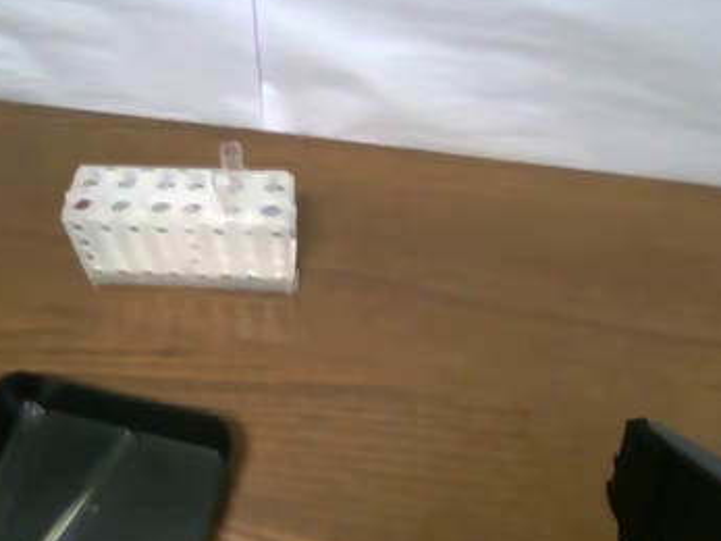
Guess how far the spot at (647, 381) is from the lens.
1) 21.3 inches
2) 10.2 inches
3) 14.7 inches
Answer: 1
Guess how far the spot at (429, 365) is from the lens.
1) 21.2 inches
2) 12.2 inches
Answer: 1
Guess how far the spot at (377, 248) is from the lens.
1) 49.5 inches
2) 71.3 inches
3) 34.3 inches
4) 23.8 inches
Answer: 4
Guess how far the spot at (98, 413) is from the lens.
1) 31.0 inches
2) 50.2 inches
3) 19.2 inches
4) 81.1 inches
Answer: 3
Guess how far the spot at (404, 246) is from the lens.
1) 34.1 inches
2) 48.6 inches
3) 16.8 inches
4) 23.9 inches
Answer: 4
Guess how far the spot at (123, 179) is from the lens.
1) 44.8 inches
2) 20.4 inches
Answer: 2
